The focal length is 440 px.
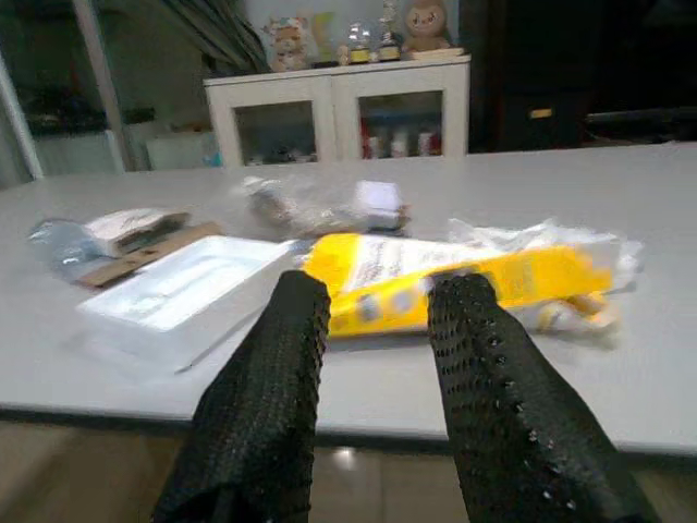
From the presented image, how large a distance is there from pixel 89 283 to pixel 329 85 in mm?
960

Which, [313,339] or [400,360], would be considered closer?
[313,339]

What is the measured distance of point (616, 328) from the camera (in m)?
0.298

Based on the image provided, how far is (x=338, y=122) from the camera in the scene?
4.150 ft

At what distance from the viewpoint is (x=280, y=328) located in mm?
74

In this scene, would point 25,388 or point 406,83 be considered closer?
point 25,388

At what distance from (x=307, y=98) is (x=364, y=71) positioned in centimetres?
17.4

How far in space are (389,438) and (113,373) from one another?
0.633 ft

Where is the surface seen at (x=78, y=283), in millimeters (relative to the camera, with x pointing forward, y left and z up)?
(444, 272, -25)

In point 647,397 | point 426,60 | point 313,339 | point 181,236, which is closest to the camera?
point 313,339

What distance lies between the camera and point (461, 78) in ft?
3.888

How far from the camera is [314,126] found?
128.7 centimetres

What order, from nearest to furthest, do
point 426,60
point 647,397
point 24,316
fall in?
point 647,397 < point 24,316 < point 426,60

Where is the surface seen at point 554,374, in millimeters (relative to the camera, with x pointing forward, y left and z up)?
(67, -31, -18)

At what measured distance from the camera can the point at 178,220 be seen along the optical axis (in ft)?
1.789

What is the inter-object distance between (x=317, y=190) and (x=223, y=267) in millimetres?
121

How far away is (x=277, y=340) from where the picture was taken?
0.071 meters

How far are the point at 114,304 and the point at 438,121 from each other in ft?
3.634

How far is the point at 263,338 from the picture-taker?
7.2 centimetres

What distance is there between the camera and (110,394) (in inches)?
10.92

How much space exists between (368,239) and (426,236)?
0.132m

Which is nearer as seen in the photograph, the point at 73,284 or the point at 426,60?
the point at 73,284

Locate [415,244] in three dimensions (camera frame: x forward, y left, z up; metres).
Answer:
(0.369, -0.055, 0.012)
